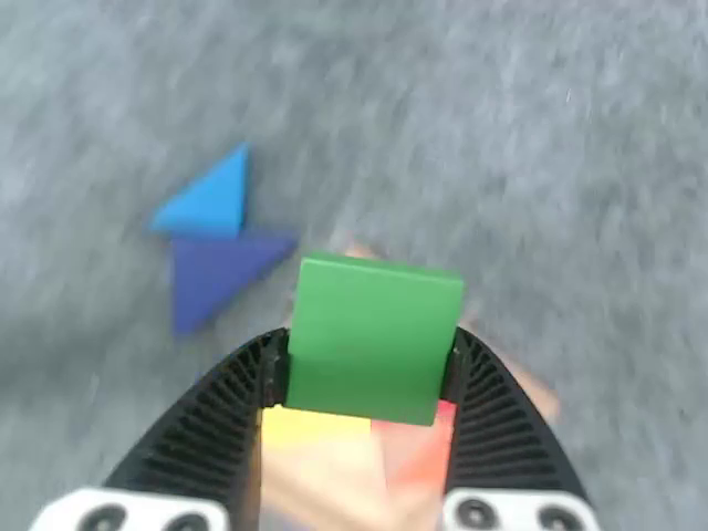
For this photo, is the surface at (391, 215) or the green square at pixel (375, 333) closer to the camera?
The green square at pixel (375, 333) is closer to the camera.

